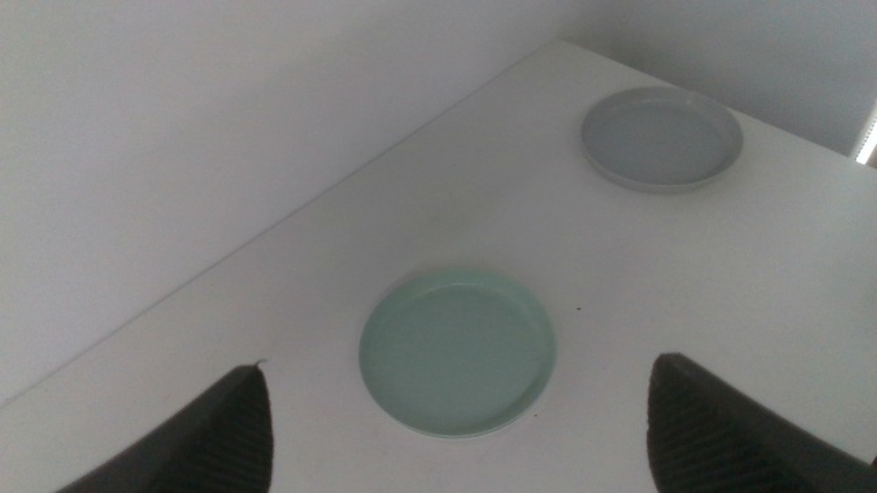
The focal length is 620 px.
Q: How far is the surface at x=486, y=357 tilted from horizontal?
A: 2°
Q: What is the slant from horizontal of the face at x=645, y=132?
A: 2°
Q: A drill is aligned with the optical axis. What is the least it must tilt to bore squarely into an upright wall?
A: 48°
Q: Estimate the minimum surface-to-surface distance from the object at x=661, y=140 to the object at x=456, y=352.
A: 179 mm
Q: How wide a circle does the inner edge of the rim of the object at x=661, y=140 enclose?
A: 165 mm
